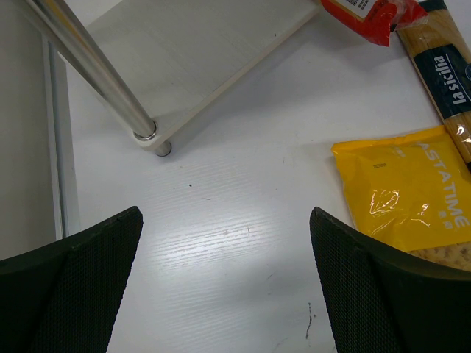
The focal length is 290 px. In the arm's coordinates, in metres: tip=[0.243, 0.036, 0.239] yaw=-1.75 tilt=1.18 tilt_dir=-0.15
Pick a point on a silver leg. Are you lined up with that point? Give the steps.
Silver leg: pixel (54, 18)
Where the gripper would land if lowered straight down: (242, 244)
Error right in the picture ≈ -0.103 m
Error up in the picture ≈ 0.114 m
Picture right, in the arm's axes = (cos(yaw), sin(yaw)) = (cos(-1.75), sin(-1.75)) = (-0.178, -0.984)
Picture up, in the arm's axes = (-sin(yaw), cos(yaw)) = (0.984, -0.178)
Move = error right × picture right + error up × picture up = -0.103 × (-0.178, -0.984) + 0.114 × (0.984, -0.178) = (0.131, 0.081) m
Goal = tip + move = (0.243, 0.036) + (0.131, 0.081) = (0.374, 0.117) m
Length of the move = √(0.131² + 0.081²) = 0.154 m
Lined up (within 0.02 m)? 0.154 ≥ 0.02, so no
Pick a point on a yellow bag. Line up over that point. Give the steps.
Yellow bag: pixel (408, 183)
Where the gripper would land if lowered straight down: (242, 244)
Error right in the picture ≈ 0.192 m
Error up in the picture ≈ 0.064 m
Picture right, in the arm's axes = (cos(yaw), sin(yaw)) = (cos(-1.75), sin(-1.75)) = (-0.178, -0.984)
Picture up, in the arm's axes = (-sin(yaw), cos(yaw)) = (0.984, -0.178)
Move = error right × picture right + error up × picture up = 0.192 × (-0.178, -0.984) + 0.064 × (0.984, -0.178) = (0.029, -0.200) m
Goal = tip + move = (0.243, 0.036) + (0.029, -0.200) = (0.272, -0.164) m
Length of the move = √(0.029² + (-0.200)²) = 0.202 m
Lined up before the move (within 0.02 m)? 0.202 ≥ 0.02, so no
